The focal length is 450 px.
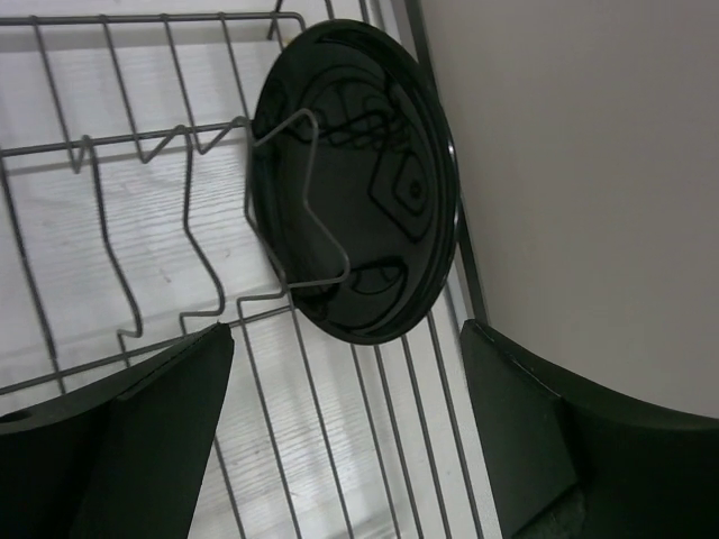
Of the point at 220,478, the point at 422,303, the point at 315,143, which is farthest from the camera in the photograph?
the point at 220,478

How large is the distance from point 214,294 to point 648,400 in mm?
264

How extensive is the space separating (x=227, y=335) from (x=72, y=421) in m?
0.076

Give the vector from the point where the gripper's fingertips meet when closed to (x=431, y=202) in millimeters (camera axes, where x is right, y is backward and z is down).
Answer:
(32, -21, -46)

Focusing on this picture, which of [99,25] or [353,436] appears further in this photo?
[353,436]

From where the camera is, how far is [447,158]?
0.527 ft

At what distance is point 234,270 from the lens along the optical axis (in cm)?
27.2

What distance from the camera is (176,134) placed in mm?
256

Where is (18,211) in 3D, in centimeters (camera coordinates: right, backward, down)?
(-17.9, -22.8, -3.2)

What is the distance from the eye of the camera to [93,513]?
0.240ft

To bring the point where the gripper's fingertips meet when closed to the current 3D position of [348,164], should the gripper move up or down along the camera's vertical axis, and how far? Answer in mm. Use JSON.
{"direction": "up", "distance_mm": 69}

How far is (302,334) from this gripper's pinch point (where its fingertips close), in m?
0.144

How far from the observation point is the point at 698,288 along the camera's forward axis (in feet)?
0.709

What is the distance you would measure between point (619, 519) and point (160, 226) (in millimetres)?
254

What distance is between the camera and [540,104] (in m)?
0.268

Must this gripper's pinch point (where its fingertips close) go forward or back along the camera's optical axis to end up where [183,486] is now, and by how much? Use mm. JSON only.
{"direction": "back", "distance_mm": 41}

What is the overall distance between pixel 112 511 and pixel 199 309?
193 mm

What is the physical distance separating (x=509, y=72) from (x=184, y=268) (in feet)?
0.777

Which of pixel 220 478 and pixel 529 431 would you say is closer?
pixel 529 431

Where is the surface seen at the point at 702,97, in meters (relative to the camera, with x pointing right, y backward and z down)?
(0.149, -0.192, -0.077)

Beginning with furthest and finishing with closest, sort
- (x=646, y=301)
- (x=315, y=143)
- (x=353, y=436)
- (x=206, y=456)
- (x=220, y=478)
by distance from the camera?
(x=353, y=436) → (x=220, y=478) → (x=646, y=301) → (x=315, y=143) → (x=206, y=456)

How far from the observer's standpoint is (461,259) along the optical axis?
0.340 metres

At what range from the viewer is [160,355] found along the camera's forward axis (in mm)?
111

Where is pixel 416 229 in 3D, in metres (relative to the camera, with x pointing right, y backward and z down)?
(0.022, -0.180, -0.017)

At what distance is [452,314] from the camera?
1.101 ft

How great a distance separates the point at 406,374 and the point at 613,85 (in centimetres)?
21.6
